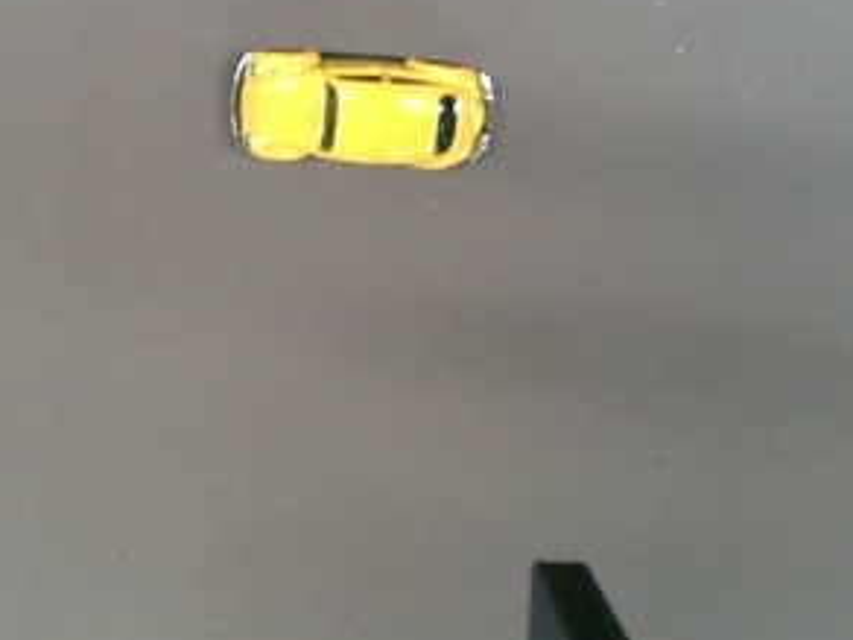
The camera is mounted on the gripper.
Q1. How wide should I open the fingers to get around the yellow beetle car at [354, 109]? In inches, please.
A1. about 2 inches

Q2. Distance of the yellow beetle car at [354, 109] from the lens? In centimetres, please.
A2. about 47 centimetres

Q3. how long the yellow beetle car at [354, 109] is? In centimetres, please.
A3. about 11 centimetres

